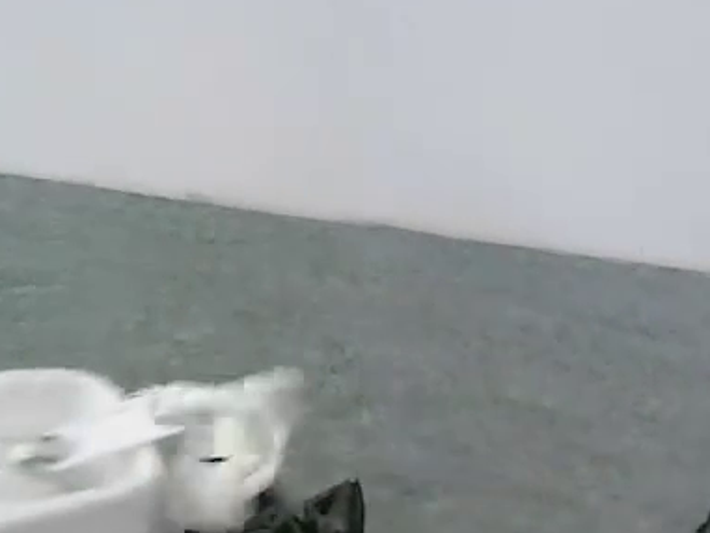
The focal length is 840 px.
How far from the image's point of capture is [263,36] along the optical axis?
44.1cm

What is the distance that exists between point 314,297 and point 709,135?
0.773ft

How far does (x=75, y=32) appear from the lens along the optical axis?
0.45 m

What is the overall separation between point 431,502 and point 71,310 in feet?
0.63

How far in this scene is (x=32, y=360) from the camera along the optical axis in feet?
1.26

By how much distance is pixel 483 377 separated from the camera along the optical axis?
412 mm

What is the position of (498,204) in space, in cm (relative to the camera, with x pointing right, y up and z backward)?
(8.4, 3.7, -48.8)

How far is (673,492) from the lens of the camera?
370 millimetres

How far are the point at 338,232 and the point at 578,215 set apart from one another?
0.466 feet

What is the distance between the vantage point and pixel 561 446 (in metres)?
0.38

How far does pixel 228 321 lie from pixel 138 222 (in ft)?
0.29

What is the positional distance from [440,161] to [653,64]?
0.12 metres

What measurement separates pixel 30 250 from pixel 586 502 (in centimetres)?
29.6

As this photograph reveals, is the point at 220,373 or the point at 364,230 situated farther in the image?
the point at 364,230

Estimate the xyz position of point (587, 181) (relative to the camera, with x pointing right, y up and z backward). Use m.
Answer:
(0.134, 0.049, -0.479)

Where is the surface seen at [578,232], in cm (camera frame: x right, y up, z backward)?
(13.4, 2.1, -49.7)

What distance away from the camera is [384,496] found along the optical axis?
0.35 m

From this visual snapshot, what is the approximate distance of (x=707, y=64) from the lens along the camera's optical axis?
434 millimetres

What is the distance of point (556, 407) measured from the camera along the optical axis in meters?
0.40
